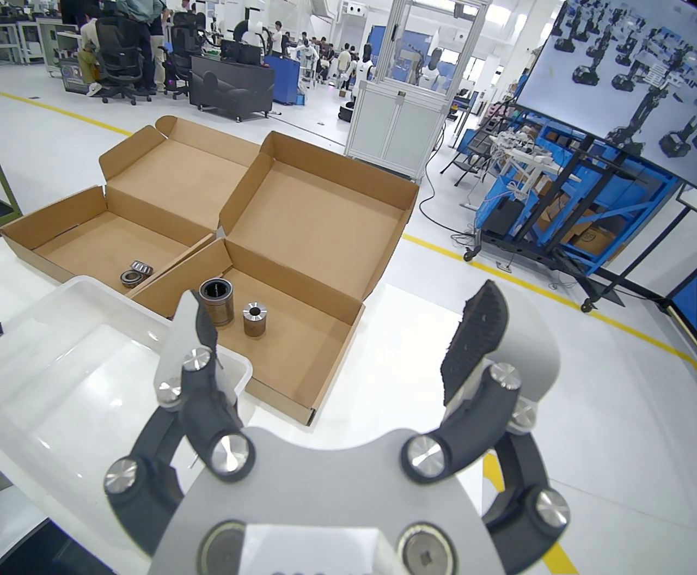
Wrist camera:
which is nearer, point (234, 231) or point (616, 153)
point (234, 231)
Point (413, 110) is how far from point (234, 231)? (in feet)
8.6
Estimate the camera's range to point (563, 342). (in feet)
5.0
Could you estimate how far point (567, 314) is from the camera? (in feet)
5.7
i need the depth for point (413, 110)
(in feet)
8.0
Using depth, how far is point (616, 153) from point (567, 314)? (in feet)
4.0
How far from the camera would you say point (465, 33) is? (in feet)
7.1
